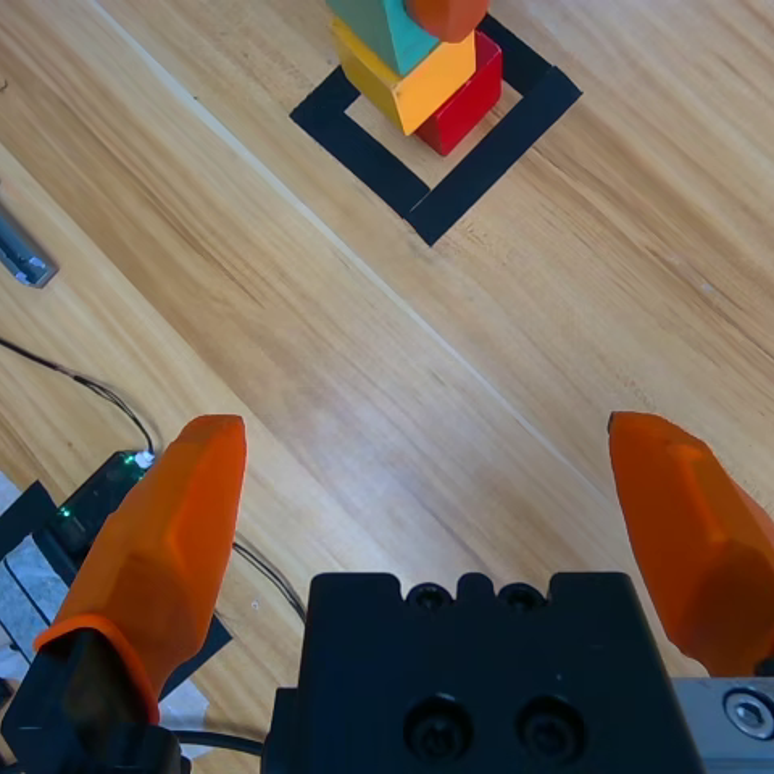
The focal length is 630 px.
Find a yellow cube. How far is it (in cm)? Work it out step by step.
Position in the image: (408, 97)
Edge pixels: (345, 73), (460, 86)
Span in the image = √((460 − 345)² + (86 − 73)²) = 116 px
Physical span ≈ 4.9 cm
Distance = focal length × physical span / span in the image = 630 × 4.9 / 116 = 26.6 cm
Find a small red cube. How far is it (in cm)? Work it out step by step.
Position in the image: (473, 100)
Edge pixels: (437, 150), (498, 47)
Span in the image = √((498 − 437)² + (150 − 47)²) = 120 px
Physical span ≈ 5.0 cm
Distance = focal length × physical span / span in the image = 630 × 5.0 / 120 = 26.2 cm
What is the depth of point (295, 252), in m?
0.316
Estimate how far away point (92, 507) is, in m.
0.312
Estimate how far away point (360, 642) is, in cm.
7.6
